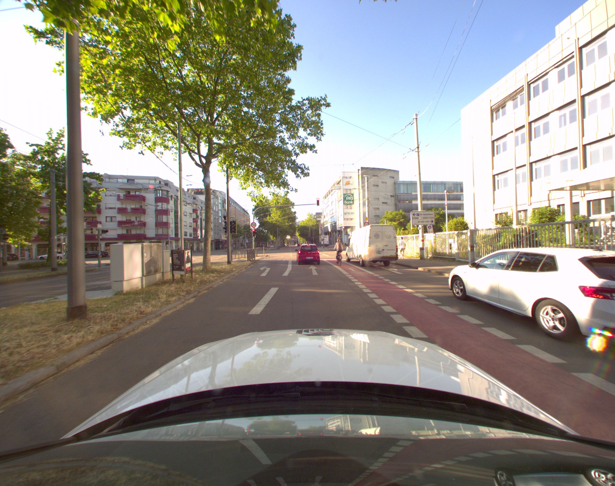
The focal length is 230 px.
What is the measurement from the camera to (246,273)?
12141 millimetres

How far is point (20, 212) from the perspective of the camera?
19.9 metres

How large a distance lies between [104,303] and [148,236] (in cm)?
5490

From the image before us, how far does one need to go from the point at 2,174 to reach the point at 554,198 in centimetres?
5162

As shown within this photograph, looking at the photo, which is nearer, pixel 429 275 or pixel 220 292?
pixel 220 292

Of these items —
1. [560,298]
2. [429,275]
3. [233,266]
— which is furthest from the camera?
[233,266]

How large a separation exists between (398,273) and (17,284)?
725 inches

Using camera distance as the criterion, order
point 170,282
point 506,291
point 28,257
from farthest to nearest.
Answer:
point 28,257
point 170,282
point 506,291

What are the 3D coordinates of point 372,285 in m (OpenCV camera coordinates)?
(2.15, 1.54, 8.16)

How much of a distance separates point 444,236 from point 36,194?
117 ft

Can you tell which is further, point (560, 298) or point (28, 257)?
point (28, 257)

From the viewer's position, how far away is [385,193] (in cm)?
7553

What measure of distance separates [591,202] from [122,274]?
35.5 m

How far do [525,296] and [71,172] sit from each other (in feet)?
28.8

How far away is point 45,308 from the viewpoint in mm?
5489

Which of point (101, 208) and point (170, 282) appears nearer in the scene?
point (170, 282)

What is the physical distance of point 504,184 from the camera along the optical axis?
99.2 ft

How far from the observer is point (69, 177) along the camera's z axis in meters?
4.32

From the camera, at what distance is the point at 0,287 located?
34.2 feet

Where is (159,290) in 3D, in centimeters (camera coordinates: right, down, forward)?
(-467, 148, 703)

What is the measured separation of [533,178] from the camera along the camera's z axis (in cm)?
2657

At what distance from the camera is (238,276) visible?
34.9 ft

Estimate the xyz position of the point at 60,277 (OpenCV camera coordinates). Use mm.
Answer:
(-14848, 2073, 13600)
